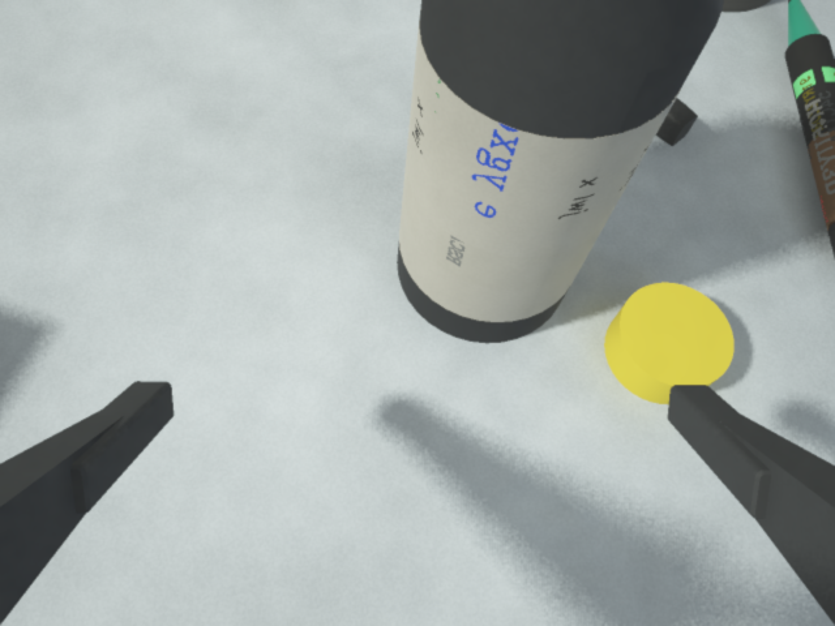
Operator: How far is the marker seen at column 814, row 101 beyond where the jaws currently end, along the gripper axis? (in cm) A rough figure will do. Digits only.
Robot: 13
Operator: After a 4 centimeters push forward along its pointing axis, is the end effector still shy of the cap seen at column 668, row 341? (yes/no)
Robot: Yes
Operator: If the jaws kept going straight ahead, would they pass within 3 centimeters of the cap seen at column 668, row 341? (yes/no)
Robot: No
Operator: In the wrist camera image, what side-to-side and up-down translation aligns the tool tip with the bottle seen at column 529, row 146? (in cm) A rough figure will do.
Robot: 2 right; 5 up
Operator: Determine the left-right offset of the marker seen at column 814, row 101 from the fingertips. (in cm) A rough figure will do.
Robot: 14 right
